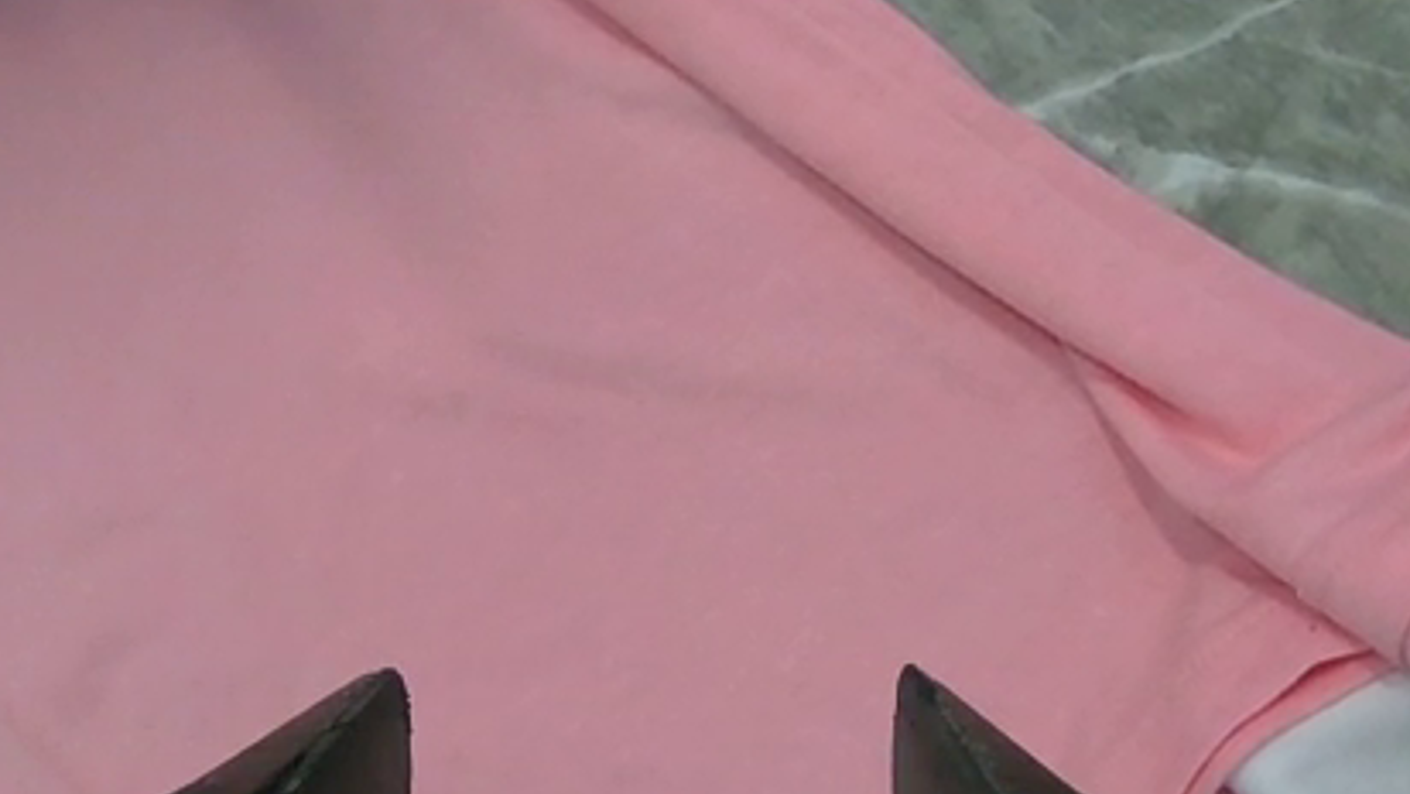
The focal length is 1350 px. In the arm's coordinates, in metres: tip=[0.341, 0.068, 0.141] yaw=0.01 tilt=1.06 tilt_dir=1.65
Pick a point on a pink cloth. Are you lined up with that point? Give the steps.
Pink cloth: pixel (220, 227)
Spot straight below the gripper: (749, 746)
Offset right in the image ≈ -0.122 m
Offset up in the image ≈ 0.119 m
Image right, in the arm's axes = (cos(yaw), sin(yaw)) = (cos(0.01), sin(0.01)) = (1.000, 0.010)
Image up, in the arm's axes = (-sin(yaw), cos(yaw)) = (-0.010, 1.000)
Move = offset right × image right + offset up × image up = -0.122 × (1.000, 0.010) + 0.119 × (-0.010, 1.000) = (-0.123, 0.118) m
Goal = tip + move = (0.341, 0.068) + (-0.123, 0.118) = (0.218, 0.186) m
Distance to move = √((-0.123)² + 0.118²) = 0.170 m
Lined up (within 0.02 m)? 0.170 ≥ 0.02, so no
